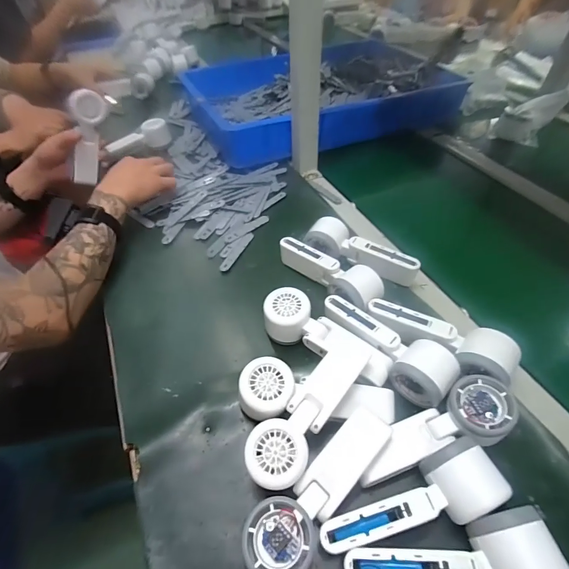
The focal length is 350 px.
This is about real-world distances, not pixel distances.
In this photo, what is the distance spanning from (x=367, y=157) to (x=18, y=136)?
2.529ft

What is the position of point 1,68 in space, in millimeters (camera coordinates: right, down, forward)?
(-828, -632, 1011)

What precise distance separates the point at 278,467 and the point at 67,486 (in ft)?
3.405

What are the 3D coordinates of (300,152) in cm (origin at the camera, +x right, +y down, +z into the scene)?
(3.1, -25.7, 67.3)

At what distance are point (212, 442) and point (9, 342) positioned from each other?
0.863ft

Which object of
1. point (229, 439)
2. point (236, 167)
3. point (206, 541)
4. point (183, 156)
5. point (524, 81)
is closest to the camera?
point (206, 541)

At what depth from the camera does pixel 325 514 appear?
297 mm

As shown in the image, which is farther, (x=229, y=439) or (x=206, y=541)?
(x=229, y=439)

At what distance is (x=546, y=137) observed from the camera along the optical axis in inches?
34.37

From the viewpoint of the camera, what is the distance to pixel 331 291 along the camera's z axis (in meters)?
0.463

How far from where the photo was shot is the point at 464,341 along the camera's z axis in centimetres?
39.3

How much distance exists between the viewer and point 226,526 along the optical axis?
0.326 m

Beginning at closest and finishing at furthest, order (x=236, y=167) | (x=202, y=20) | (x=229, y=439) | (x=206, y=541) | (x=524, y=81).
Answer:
(x=206, y=541) → (x=229, y=439) → (x=236, y=167) → (x=524, y=81) → (x=202, y=20)

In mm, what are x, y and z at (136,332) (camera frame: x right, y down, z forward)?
(-194, 64, 454)

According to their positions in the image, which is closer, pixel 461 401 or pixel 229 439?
pixel 461 401

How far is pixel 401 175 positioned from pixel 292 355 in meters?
0.520

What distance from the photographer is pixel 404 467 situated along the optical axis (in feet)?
1.078

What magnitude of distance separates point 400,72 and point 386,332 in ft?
2.334

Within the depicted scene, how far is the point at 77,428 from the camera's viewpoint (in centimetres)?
106.8

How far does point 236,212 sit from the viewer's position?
2.034 feet

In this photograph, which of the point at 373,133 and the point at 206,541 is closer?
the point at 206,541

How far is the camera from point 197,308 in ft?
1.612

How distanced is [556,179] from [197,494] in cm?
100.7
